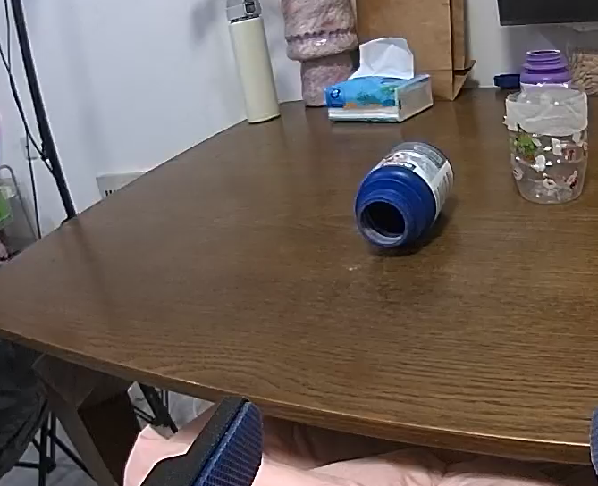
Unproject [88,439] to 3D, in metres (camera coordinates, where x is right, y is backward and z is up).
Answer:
(-0.272, -0.618, -0.235)

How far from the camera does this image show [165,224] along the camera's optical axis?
1.960 feet

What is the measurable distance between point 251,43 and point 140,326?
26.08 inches

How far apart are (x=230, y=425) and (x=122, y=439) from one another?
24.31 inches

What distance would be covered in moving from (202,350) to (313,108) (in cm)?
71.5

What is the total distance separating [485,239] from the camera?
39.9 cm

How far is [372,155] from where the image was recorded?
65.5 centimetres

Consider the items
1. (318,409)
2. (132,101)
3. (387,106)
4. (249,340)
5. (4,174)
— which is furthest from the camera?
(4,174)

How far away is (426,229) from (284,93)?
80.8 cm

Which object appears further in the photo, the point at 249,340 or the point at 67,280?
the point at 67,280

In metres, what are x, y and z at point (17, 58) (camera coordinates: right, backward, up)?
(-0.992, -1.625, 0.612)

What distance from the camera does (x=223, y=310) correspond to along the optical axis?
399 millimetres

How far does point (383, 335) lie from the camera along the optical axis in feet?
1.062

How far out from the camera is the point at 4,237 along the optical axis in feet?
6.490

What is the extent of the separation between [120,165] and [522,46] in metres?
1.162

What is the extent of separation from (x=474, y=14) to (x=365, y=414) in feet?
2.714

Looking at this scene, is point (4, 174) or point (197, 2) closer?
point (197, 2)

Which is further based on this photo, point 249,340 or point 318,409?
point 249,340

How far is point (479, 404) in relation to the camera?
0.251 m

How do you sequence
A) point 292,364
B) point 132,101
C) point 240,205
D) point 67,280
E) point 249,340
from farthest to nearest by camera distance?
point 132,101
point 240,205
point 67,280
point 249,340
point 292,364

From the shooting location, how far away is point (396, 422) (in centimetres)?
25.7

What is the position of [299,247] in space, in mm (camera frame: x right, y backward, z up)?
(0, -464, -3)

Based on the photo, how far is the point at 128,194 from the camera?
750 mm
